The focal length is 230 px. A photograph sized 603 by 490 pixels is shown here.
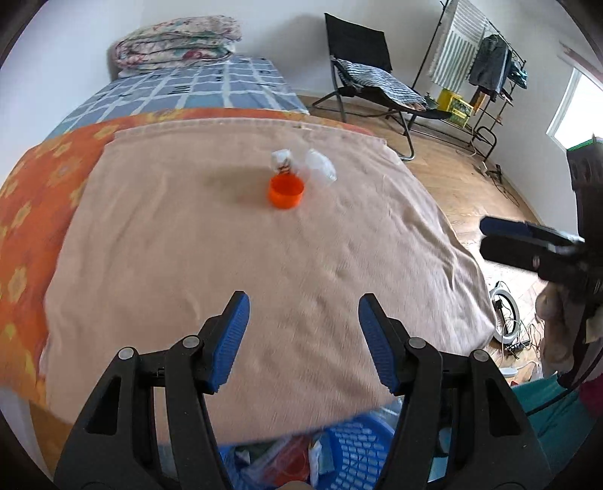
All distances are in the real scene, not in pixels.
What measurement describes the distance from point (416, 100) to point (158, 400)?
1516 mm

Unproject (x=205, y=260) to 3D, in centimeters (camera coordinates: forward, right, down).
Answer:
(23.3, -10.4, 2.4)

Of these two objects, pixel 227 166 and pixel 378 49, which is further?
pixel 378 49

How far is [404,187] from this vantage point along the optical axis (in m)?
0.43

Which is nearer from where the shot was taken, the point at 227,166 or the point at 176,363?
the point at 176,363

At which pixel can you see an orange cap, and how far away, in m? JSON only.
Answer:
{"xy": [285, 193], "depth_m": 0.307}

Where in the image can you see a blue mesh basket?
[354, 449]

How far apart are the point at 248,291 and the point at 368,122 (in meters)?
1.75

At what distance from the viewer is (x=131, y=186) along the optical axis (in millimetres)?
266

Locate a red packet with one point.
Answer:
[292,466]

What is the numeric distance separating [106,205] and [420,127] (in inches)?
93.47

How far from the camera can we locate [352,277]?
268mm

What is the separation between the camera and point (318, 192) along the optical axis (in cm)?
34.6

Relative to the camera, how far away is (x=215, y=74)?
82.3 cm

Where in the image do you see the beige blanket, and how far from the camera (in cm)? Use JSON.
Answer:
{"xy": [226, 264], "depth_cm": 23.7}

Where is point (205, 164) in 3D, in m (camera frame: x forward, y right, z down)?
(0.326, -0.152, -0.115)

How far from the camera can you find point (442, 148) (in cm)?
172.9

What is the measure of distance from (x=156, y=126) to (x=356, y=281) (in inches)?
18.33

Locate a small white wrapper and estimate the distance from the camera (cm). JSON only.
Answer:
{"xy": [282, 161], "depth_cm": 29.8}

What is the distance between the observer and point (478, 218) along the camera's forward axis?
112.5 centimetres

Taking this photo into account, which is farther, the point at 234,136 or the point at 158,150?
the point at 234,136

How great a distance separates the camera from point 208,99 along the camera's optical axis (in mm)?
593
